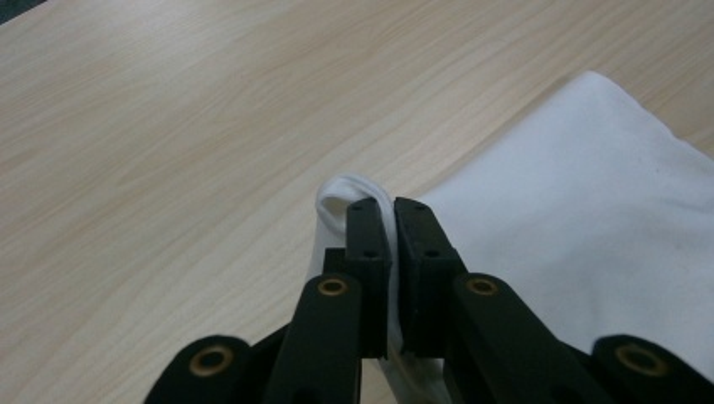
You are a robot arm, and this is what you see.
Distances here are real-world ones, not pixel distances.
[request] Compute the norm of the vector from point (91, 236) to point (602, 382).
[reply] 26.8 cm
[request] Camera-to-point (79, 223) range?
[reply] 23.1 cm
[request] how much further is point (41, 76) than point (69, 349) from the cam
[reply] 5.1 cm
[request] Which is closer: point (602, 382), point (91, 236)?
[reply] point (602, 382)
